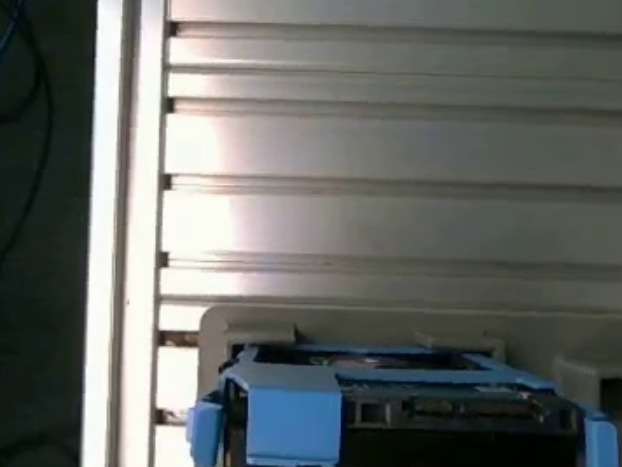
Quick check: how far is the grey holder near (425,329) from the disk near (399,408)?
15.1 centimeters.
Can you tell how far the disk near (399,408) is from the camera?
19.7 centimeters.
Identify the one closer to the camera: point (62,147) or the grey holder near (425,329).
The grey holder near (425,329).
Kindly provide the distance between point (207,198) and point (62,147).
91.4 centimeters.
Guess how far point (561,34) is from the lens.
36.3 centimeters.
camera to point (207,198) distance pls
35.4 centimeters.
